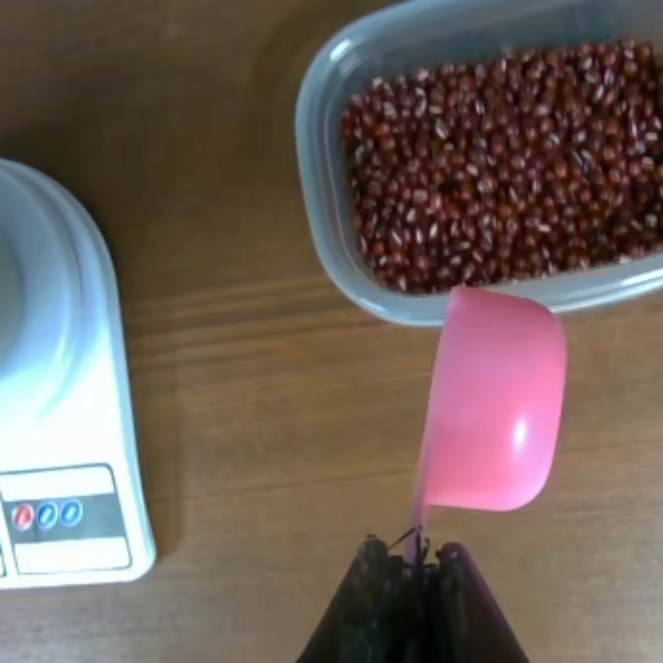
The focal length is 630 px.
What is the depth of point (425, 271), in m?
0.25
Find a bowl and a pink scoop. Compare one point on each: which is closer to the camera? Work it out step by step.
Bowl: pixel (427, 31), depth ≈ 23.3 cm
Pink scoop: pixel (500, 362), depth ≈ 10.9 cm
Depths: 10.9 < 23.3
Answer: pink scoop
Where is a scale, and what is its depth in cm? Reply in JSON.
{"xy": [0, 473], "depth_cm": 31.7}
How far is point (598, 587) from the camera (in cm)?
29.0
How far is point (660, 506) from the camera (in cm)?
28.5
